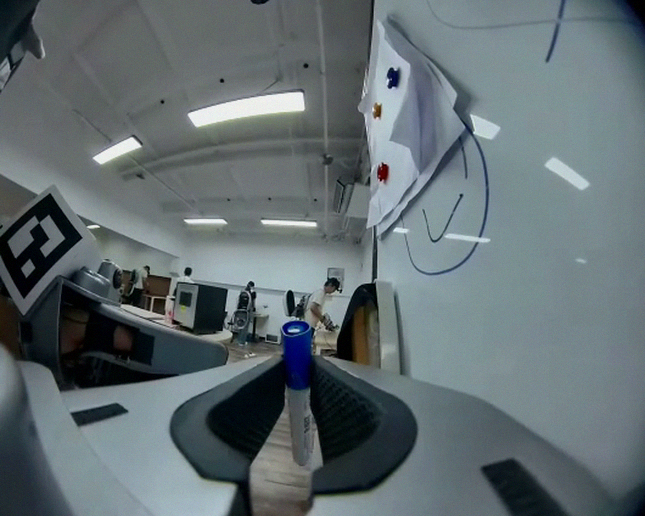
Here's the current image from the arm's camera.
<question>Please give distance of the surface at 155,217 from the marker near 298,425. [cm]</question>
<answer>579 cm</answer>
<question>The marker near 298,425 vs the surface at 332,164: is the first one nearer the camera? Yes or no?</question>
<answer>Yes</answer>
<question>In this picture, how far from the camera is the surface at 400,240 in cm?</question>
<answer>20 cm</answer>
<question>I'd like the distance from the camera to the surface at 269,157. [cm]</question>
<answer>264 cm</answer>
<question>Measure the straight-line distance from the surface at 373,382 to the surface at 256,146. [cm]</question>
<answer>327 cm</answer>
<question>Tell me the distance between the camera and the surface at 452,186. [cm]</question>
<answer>11 cm</answer>
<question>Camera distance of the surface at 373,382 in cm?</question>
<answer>7 cm</answer>
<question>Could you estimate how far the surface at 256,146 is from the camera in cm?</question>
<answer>255 cm</answer>
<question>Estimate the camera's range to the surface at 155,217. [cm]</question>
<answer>366 cm</answer>
